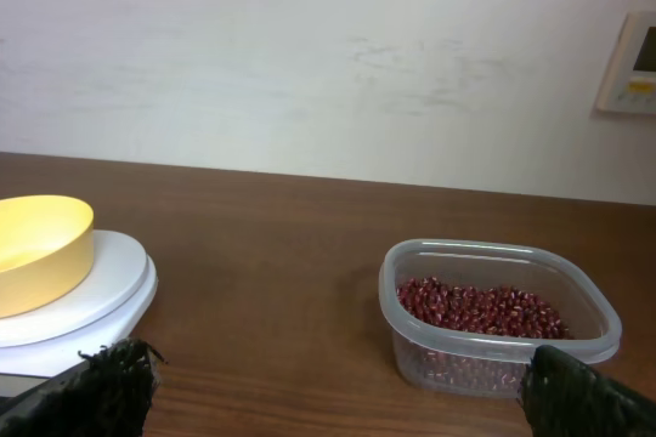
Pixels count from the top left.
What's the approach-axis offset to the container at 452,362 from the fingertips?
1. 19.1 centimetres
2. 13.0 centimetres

2.

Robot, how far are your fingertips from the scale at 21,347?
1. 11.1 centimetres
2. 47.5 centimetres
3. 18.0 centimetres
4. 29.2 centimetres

4.

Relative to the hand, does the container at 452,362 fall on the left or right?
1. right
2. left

1.

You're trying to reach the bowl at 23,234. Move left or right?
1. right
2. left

2.

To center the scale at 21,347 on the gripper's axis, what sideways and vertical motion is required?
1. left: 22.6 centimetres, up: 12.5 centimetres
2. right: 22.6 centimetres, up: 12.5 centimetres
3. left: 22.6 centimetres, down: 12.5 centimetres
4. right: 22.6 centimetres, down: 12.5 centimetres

3.

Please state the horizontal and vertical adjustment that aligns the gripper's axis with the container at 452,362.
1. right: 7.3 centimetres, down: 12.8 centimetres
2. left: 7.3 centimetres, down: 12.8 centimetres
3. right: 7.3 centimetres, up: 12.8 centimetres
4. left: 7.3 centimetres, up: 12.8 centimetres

1.

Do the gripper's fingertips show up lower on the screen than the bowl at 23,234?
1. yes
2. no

1.

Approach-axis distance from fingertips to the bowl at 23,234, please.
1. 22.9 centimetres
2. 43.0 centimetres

1.

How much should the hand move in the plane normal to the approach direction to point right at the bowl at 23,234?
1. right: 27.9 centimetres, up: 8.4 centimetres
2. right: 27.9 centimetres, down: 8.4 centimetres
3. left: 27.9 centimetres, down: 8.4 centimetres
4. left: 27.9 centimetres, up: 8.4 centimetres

3.

